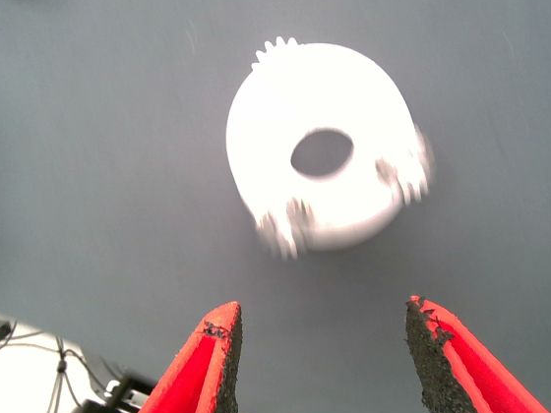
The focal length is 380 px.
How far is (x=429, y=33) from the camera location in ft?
0.88

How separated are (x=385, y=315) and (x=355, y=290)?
0.120 feet

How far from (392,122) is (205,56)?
0.490ft

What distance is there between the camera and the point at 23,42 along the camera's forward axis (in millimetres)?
292

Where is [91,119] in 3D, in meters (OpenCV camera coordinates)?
(-0.142, -0.067, 0.297)

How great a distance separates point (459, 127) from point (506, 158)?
4.8cm

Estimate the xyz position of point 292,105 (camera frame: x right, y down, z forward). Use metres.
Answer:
(0.013, -0.076, 0.287)

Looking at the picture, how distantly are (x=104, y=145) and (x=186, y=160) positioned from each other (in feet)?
0.21

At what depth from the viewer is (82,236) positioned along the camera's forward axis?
12.66 inches

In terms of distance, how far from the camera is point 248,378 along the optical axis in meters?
0.36

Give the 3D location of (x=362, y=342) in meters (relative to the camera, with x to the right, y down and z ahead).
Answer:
(0.079, 0.124, 0.339)

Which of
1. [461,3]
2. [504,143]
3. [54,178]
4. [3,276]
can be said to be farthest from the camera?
[3,276]

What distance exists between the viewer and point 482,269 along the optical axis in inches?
12.35

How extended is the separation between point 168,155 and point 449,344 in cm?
26.5

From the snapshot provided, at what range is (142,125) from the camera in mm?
295

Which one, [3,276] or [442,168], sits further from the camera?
[3,276]

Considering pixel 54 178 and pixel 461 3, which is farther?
pixel 54 178

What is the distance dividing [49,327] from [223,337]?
1.125 feet

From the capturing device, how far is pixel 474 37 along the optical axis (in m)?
0.27

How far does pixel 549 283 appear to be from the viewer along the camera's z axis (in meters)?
0.31

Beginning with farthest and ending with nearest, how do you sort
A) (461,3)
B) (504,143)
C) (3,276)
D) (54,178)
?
1. (3,276)
2. (54,178)
3. (504,143)
4. (461,3)

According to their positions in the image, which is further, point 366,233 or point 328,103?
point 366,233

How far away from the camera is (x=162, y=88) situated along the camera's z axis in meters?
0.29
